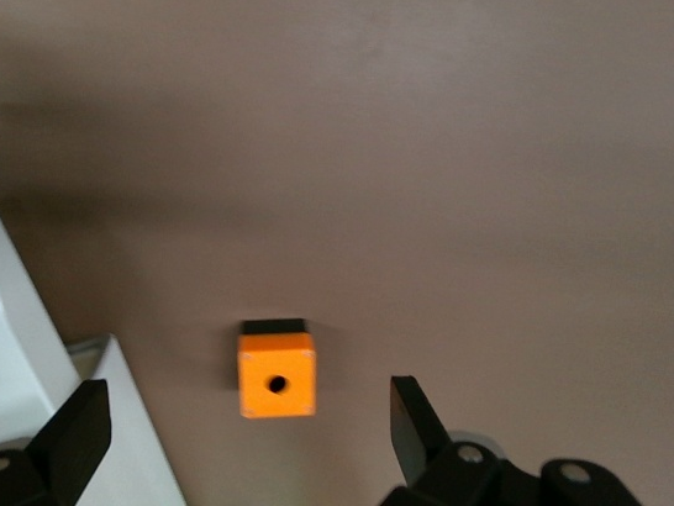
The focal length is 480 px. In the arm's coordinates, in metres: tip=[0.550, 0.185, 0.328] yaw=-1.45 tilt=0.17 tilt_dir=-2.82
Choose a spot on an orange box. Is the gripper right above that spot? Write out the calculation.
Orange box: pixel (277, 358)
Going straight down, the gripper lands at: (256, 181)
Error right in the image ≈ 0.017 m
Error up in the image ≈ -0.165 m
Image right, in the arm's axes = (cos(yaw), sin(yaw)) = (cos(-1.45), sin(-1.45)) = (0.121, -0.993)
Image up, in the arm's axes = (-sin(yaw), cos(yaw)) = (0.993, 0.121)
Move = error right × image right + error up × image up = 0.017 × (0.121, -0.993) + (-0.165) × (0.993, 0.121) = (-0.162, -0.037) m
Goal = tip + move = (0.550, 0.185) + (-0.162, -0.037) = (0.388, 0.148) m
Distance to move = √((-0.162)² + (-0.037)²) = 0.166 m
Lined up (within 0.02 m)? 0.166 ≥ 0.02, so no
